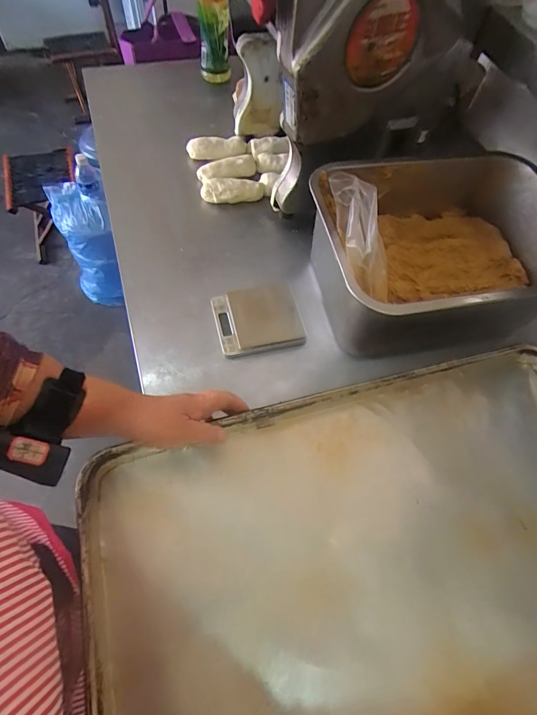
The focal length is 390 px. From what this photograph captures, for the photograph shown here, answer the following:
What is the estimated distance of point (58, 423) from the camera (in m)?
0.36

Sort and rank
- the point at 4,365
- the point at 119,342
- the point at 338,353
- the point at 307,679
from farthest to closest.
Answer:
the point at 119,342, the point at 338,353, the point at 307,679, the point at 4,365

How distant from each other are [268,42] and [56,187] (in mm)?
852

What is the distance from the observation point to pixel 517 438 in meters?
0.48

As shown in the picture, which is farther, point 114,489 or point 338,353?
point 338,353

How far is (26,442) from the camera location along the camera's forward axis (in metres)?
0.33

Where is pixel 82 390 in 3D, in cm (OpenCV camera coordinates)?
(-17.4, 3.1, 36.0)

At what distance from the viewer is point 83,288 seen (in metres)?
1.48

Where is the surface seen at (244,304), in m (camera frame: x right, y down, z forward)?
(-0.038, -0.085, 0.618)

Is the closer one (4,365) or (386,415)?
(4,365)

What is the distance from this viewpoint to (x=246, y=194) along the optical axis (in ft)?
2.32

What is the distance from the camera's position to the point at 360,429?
0.47 meters

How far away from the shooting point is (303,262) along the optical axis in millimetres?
718

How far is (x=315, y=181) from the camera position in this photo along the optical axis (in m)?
0.53

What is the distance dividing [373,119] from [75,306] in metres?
1.31

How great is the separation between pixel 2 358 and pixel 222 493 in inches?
9.78

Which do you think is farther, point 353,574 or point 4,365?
point 353,574

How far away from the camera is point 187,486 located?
423 millimetres

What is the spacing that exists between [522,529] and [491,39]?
625mm

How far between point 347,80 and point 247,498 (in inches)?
20.80

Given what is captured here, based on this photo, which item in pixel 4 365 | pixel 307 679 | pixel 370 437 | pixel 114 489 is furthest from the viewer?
pixel 370 437

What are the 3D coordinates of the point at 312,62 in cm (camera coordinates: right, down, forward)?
(5.2, -35.1, 45.7)

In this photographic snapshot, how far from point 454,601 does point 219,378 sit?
1.215ft
